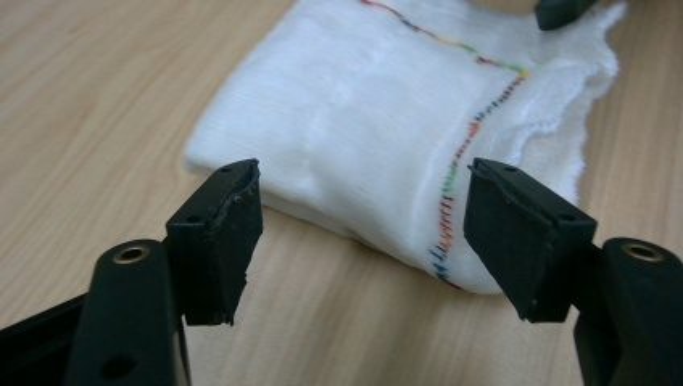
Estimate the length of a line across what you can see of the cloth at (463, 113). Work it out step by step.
Real size ≈ 12.8 cm
Endpoints: (273, 31), (582, 164)
Size in pixels = √((582 - 273)² + (164 - 31)²) = 336 px
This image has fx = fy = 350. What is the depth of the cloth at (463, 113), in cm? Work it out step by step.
Distance from the camera = focal length · real size / size in pixels = 350 · 12.8 / 336 = 13.3 cm
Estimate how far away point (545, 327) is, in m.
0.119
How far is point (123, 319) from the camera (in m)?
0.055
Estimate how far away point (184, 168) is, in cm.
16.6
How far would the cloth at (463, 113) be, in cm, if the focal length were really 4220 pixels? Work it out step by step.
Distance from the camera = focal length · real size / size in pixels = 4220 · 12.8 / 336 = 160.8 cm
